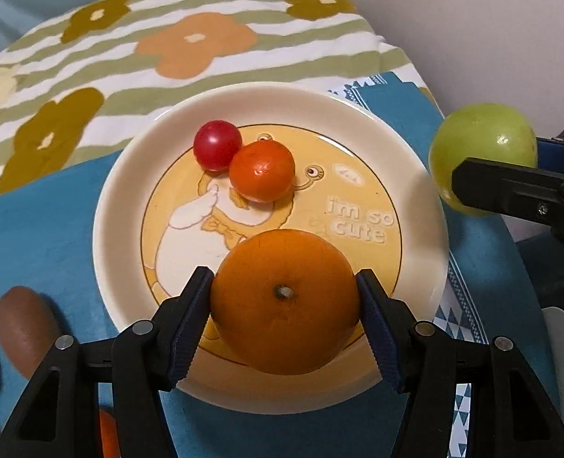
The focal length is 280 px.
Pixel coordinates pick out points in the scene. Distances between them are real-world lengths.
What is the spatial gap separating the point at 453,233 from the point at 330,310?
14.3cm

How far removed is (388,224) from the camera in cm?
17.6

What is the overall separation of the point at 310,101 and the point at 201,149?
0.085 metres

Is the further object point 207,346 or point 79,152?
point 79,152

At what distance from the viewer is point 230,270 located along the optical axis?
0.328ft

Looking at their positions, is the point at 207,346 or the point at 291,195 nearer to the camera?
the point at 207,346

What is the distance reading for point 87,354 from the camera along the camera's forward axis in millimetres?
64

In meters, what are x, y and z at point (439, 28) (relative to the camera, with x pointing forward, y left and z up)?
(0.560, -0.450, 0.551)

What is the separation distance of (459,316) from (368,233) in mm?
90

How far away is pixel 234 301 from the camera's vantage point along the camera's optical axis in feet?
0.306

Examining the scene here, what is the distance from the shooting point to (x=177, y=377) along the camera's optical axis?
0.223 ft

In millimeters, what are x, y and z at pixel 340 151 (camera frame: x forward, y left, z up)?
(196, -42, 55)

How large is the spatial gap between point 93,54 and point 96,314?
2.321 ft

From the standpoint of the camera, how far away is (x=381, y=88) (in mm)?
234

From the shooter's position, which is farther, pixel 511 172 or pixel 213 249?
pixel 213 249

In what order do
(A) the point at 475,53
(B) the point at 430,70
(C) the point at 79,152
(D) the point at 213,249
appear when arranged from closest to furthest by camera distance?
(D) the point at 213,249 < (C) the point at 79,152 < (A) the point at 475,53 < (B) the point at 430,70

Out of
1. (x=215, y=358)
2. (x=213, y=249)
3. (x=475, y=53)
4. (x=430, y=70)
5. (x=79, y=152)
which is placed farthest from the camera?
(x=430, y=70)

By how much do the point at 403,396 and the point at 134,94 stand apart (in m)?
0.603

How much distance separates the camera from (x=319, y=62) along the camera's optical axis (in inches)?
20.24

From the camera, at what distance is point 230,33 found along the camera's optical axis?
0.553m

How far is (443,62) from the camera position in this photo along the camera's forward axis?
2.015 feet

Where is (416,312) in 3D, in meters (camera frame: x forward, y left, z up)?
(0.132, -0.069, -0.045)

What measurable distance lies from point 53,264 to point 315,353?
181mm
